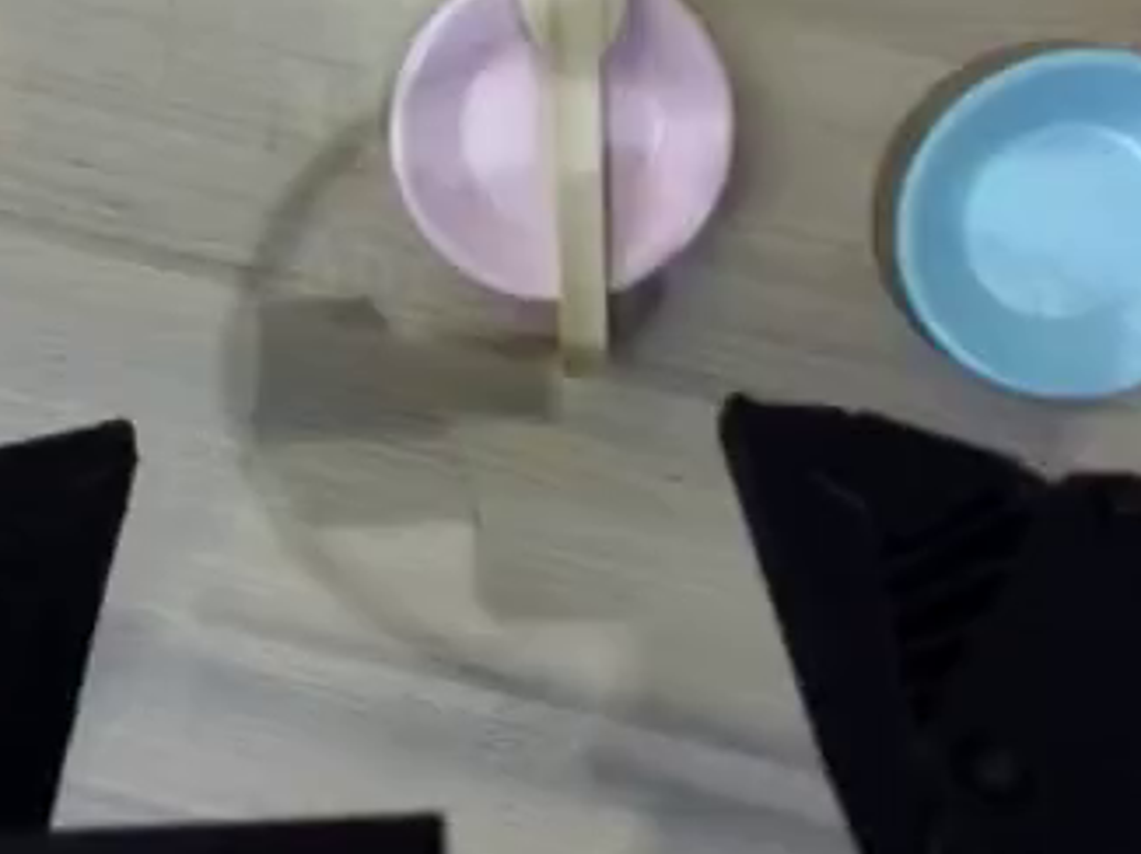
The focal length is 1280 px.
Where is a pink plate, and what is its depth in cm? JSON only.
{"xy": [484, 148], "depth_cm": 30.5}
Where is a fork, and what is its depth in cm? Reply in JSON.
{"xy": [575, 103], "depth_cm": 29.8}
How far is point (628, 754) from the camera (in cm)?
33.3
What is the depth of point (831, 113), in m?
0.301
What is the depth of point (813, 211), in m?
0.305
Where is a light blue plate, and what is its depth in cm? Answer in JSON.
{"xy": [1076, 222], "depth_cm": 29.4}
